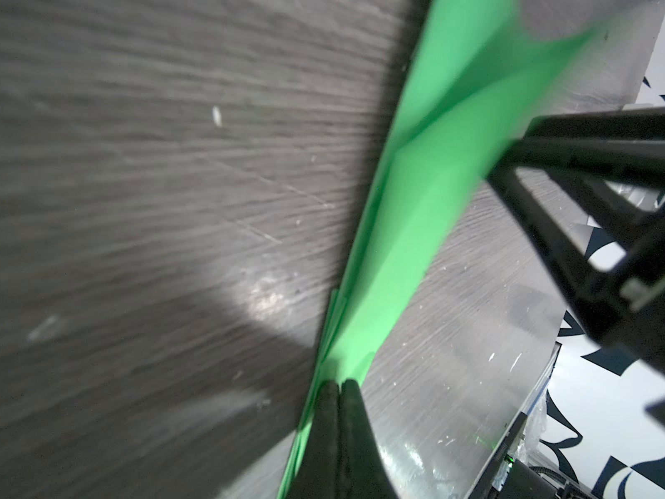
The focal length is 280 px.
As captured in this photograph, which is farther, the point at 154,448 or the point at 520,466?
the point at 520,466

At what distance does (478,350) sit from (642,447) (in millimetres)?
642

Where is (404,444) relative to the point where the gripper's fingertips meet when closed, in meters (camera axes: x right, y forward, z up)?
(0.040, 0.066, -0.056)

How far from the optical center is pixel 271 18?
0.051 meters

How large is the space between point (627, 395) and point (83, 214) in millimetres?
811

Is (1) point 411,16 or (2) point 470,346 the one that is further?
(2) point 470,346

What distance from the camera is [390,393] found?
0.431ft

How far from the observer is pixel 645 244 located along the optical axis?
0.082m

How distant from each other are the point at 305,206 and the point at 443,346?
0.127 m

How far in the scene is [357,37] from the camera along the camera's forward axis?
6.3 cm

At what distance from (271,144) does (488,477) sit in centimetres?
49.0

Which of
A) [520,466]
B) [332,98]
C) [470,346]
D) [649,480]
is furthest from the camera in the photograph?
[649,480]

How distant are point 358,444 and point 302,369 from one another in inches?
1.06

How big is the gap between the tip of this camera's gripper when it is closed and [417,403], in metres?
0.083

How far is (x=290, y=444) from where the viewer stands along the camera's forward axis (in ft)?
0.311

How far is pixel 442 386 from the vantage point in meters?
0.177

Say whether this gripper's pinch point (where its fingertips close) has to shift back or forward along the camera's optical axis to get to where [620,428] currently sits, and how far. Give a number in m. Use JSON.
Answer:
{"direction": "forward", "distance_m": 0.451}

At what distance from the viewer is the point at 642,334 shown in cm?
8.8

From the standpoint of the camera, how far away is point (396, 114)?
0.074 meters

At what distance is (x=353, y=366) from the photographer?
0.100 metres

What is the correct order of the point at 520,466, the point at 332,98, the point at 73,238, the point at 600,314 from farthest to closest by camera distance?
1. the point at 520,466
2. the point at 600,314
3. the point at 332,98
4. the point at 73,238

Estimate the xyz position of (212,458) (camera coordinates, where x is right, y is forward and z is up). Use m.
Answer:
(-0.031, 0.075, -0.051)

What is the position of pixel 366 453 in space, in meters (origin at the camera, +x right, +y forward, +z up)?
(0.008, 0.065, -0.044)

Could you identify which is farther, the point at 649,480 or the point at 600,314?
the point at 649,480

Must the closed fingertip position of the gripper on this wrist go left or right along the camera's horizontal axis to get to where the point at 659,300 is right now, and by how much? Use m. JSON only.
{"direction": "right", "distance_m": 0.096}

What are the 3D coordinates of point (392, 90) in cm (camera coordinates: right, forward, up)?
(1.6, 7.3, 4.0)

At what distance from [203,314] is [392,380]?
0.098m
